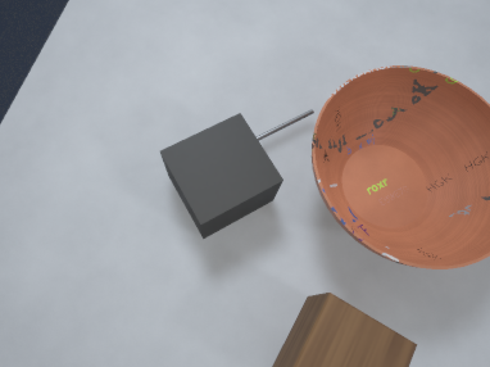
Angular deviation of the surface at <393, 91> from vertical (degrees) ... 30°
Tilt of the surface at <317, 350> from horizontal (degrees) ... 0°
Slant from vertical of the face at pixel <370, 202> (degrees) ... 90°
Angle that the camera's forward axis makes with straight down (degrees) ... 20°
